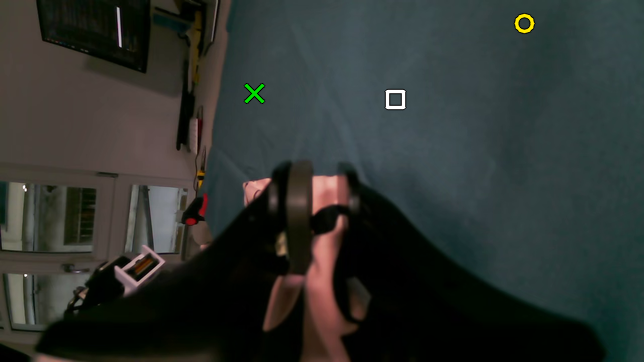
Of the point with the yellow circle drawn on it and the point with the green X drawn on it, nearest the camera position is the point with the yellow circle drawn on it.
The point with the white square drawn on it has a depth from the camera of 6.5 inches.
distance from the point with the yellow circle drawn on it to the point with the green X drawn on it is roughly 12.9 inches
